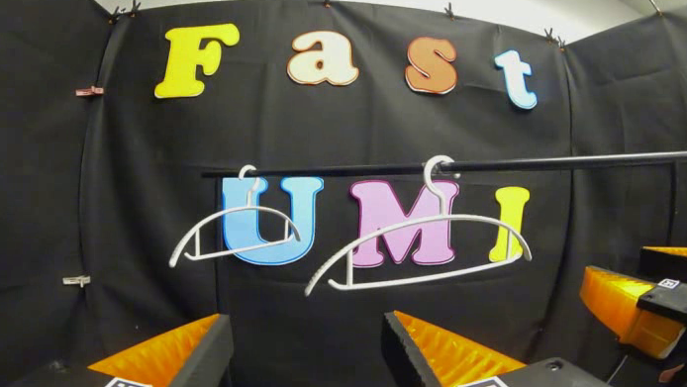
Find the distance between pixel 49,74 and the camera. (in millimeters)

Measured from the camera, pixel 49,74 is 596 mm away.

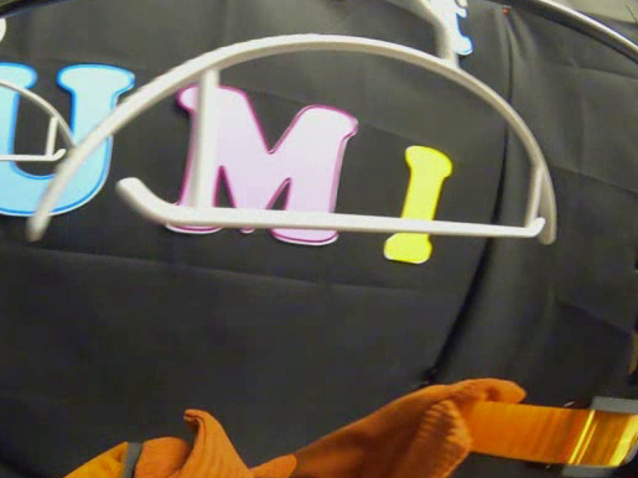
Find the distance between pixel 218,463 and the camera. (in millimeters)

Measured from the camera, pixel 218,463 is 100 mm away.

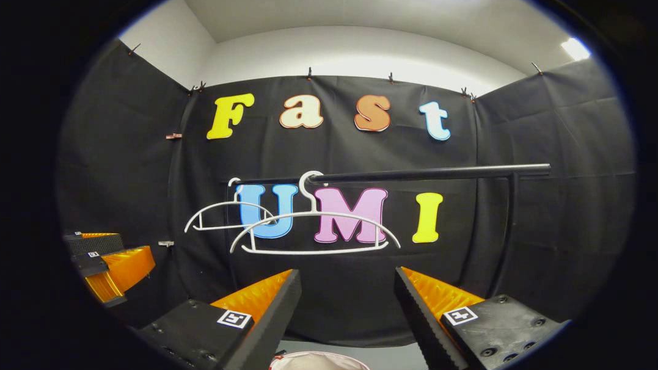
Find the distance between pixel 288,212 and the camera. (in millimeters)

Measured from the camera, pixel 288,212 is 904 mm away.

